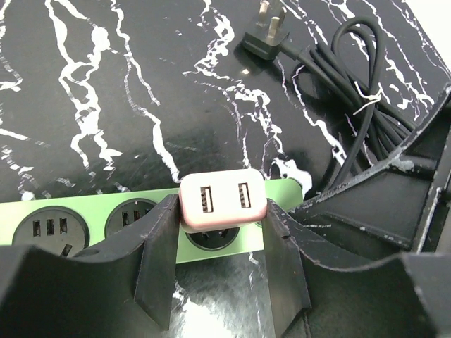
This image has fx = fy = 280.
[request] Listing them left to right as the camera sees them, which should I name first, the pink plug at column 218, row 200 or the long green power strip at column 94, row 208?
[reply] The long green power strip.
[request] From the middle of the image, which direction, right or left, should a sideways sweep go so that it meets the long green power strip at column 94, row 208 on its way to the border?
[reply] Left.
